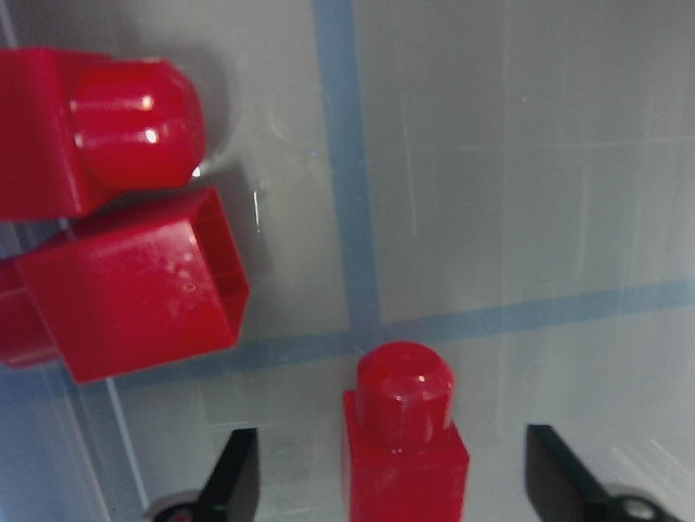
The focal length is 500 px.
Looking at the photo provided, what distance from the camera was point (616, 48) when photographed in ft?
0.45

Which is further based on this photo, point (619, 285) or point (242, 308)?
point (619, 285)

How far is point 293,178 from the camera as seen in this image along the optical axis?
13.9 cm

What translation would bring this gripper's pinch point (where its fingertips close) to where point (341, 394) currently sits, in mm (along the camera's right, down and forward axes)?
(-15, -15, 4)

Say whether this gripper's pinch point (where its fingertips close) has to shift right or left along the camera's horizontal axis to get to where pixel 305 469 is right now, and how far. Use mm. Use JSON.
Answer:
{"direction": "left", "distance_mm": 28}

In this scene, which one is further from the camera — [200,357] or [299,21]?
[200,357]

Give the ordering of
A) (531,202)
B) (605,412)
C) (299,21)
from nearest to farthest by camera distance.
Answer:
(299,21) < (531,202) < (605,412)

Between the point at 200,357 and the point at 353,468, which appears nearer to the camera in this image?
the point at 353,468

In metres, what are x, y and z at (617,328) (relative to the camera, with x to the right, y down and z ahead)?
(0.089, 0.022, 0.168)

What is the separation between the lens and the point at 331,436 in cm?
16.9

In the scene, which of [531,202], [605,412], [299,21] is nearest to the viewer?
[299,21]

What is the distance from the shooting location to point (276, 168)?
0.14m

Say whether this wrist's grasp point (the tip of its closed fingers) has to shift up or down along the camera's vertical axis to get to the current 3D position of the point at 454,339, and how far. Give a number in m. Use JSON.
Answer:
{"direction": "up", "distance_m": 0.033}

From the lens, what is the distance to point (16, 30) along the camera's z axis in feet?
0.39

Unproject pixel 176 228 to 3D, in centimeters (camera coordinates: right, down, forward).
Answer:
(-3.5, -0.7, 10.2)

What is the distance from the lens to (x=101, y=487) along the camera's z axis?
0.17m

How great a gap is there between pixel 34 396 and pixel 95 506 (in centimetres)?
4.7

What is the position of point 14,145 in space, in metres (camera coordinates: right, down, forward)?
(-0.063, -0.022, 0.094)

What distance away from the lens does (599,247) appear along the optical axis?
157 millimetres

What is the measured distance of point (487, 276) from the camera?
156mm

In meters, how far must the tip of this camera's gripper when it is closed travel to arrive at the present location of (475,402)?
0.03

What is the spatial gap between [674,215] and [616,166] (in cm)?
2.7

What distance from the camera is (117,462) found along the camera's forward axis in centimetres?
16.3

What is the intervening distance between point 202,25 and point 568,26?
0.10m

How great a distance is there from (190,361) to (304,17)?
4.03 inches

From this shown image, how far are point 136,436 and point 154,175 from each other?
95 mm

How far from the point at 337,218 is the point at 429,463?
7.0 centimetres
